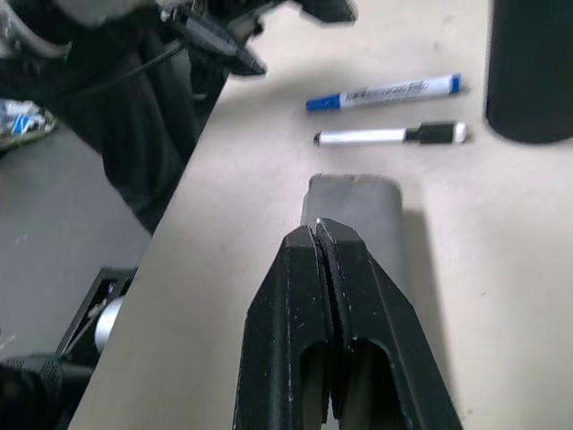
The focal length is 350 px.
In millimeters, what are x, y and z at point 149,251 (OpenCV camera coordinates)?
(-95, 26, 259)

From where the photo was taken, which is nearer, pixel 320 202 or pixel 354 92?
pixel 320 202

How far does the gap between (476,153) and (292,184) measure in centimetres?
13.0

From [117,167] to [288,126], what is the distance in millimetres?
692

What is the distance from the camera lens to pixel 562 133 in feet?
0.727

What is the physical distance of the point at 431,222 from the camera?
0.210 meters

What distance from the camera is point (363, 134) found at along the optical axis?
0.893 ft

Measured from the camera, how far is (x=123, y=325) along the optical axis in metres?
0.220

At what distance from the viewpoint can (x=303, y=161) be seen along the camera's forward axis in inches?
11.13

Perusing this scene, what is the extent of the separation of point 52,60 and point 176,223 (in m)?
0.173

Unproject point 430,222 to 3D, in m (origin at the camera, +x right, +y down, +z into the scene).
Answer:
(0.091, 0.004, 0.210)

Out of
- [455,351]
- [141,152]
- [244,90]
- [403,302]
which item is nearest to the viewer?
[403,302]

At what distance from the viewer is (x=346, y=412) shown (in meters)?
0.063

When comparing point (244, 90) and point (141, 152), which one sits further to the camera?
point (141, 152)

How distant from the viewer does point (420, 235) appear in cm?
20.6

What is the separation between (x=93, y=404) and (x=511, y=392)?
0.675 ft

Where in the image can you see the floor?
(54, 224)

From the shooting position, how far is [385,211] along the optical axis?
0.193 metres
